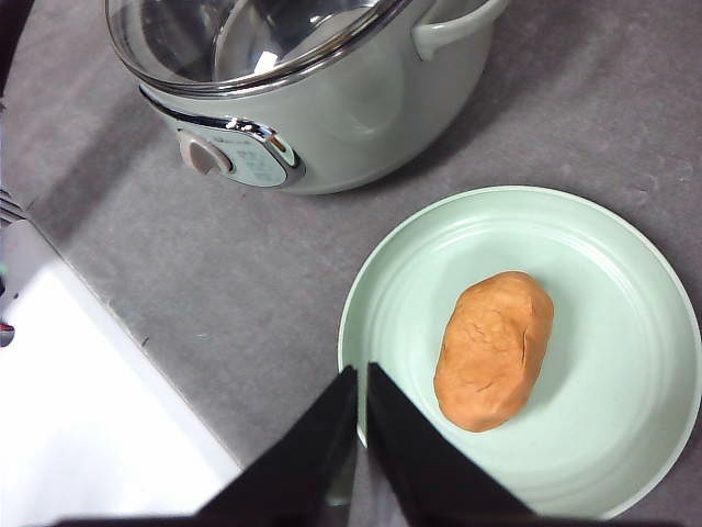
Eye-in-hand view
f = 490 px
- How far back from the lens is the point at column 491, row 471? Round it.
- 0.29 m from the camera.
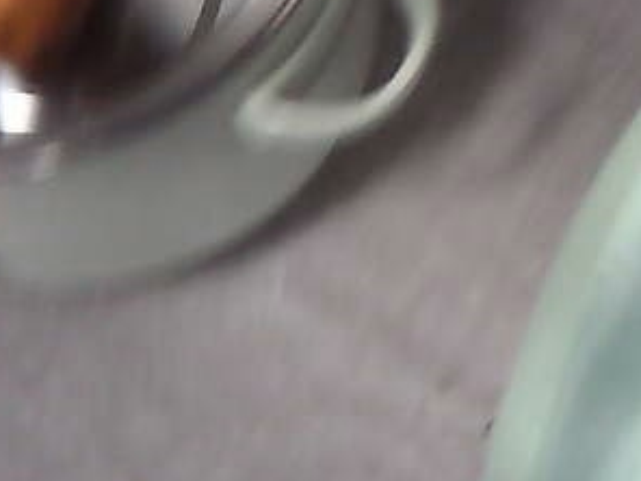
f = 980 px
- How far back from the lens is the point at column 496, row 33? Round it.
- 0.43 m from the camera.
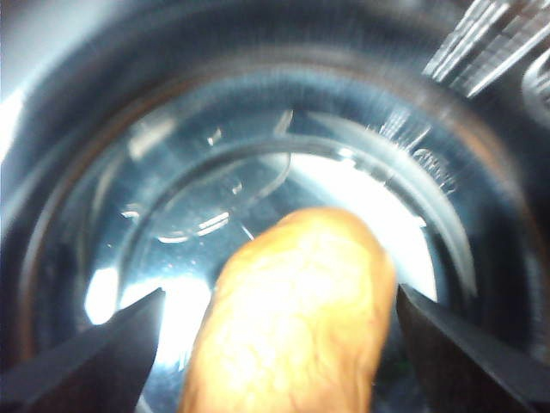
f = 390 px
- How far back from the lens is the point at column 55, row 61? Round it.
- 0.11 m from the camera.
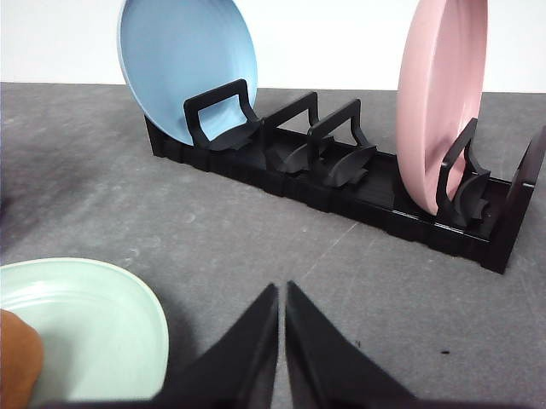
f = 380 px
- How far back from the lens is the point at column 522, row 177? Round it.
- 0.27 m from the camera.
